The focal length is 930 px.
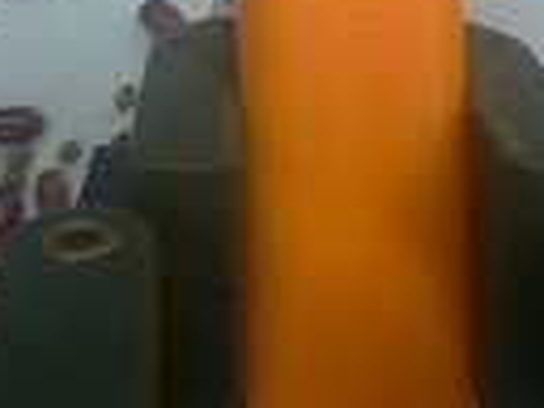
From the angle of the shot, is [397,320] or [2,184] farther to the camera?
[2,184]

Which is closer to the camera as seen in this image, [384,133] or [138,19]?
[384,133]

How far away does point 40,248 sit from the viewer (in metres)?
0.07

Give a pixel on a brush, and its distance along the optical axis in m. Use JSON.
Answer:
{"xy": [350, 23], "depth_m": 0.073}

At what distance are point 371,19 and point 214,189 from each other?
0.02m

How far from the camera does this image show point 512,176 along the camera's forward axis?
0.07 metres

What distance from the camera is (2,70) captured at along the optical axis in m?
0.21

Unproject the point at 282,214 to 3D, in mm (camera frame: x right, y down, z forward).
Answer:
(1, 1, 75)

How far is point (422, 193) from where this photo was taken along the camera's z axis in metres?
0.08

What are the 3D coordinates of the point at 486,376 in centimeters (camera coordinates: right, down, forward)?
(1.8, 1.5, 8.1)

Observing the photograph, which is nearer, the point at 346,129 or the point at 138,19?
the point at 346,129

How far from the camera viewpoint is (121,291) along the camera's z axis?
6.3cm

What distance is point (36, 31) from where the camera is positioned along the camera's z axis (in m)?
0.21

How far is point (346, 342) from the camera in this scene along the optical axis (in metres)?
0.08

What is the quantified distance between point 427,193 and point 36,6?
0.16 metres

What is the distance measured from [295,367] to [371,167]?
18mm

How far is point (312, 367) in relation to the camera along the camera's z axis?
0.08 m
